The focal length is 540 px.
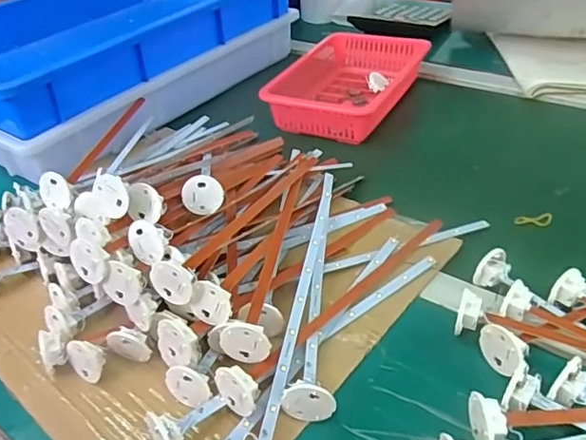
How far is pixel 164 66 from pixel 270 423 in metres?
0.562

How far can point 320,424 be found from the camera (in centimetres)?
40.7

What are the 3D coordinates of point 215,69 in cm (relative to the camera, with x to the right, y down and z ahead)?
(-12.4, -23.6, 84.9)

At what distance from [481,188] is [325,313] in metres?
0.279

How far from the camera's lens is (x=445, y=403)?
421mm

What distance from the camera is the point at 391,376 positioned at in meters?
0.440

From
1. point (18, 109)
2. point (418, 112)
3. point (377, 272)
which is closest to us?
point (377, 272)

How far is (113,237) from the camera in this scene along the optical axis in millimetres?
478

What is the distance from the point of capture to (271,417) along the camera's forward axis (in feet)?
1.281

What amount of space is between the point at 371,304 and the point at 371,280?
0.026 m

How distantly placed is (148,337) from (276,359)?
4.56 inches

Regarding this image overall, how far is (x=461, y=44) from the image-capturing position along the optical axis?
40.43 inches

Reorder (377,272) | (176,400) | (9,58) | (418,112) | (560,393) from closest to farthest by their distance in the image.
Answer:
(560,393) < (176,400) < (377,272) < (418,112) < (9,58)

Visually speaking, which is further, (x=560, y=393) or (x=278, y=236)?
(x=278, y=236)

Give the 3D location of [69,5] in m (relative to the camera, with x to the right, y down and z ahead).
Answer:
(-0.448, -0.429, 1.060)

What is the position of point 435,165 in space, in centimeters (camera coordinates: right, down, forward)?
(17.6, -6.7, 69.0)

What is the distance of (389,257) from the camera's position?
53.0 cm

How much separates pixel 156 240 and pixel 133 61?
0.373 meters

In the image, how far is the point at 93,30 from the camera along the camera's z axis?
1.022 meters

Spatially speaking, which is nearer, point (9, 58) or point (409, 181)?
point (409, 181)

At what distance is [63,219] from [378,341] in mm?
296

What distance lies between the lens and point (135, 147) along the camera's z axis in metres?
0.711

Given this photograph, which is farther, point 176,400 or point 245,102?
point 245,102
